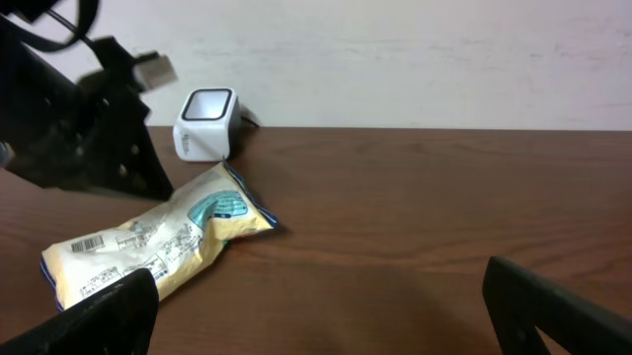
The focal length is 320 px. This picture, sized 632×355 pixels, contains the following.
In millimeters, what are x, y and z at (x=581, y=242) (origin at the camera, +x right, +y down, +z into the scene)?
(280, 69, 332)

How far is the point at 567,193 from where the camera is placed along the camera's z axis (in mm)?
405

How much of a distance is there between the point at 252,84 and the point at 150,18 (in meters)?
0.20

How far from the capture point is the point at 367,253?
0.33 m

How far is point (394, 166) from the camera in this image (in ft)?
1.57

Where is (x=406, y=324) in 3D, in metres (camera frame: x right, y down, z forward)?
(0.076, 0.121, 0.260)

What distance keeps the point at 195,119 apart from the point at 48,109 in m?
0.30

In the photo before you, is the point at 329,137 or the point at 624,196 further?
the point at 329,137

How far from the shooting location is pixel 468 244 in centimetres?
33.5

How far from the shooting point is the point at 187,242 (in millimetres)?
307

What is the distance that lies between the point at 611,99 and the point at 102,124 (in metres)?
0.72

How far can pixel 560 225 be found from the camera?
355mm

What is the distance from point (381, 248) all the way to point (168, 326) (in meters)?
0.21

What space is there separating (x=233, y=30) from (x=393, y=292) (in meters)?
0.48

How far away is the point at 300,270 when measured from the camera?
313 millimetres

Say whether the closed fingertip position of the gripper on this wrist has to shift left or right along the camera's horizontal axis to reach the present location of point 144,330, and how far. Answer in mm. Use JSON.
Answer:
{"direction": "left", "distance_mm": 46}

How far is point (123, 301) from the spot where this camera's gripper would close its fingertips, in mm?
49

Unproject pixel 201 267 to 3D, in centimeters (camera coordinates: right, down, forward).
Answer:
(-10.7, 8.8, 30.7)

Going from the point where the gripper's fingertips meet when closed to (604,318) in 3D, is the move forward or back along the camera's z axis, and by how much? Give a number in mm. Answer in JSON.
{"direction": "back", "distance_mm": 34}

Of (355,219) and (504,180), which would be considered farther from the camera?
(504,180)

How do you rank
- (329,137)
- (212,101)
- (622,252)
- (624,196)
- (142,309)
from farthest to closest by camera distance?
(329,137) > (212,101) > (624,196) > (622,252) > (142,309)

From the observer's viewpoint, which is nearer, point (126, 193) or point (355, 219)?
point (126, 193)

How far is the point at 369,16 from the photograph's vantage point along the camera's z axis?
50.4 centimetres

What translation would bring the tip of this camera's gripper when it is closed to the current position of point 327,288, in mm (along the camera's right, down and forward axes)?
(13, 68, 198)

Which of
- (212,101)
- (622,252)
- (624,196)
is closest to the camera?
(622,252)

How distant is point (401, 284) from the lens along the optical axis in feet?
0.97

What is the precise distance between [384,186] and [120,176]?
0.31m
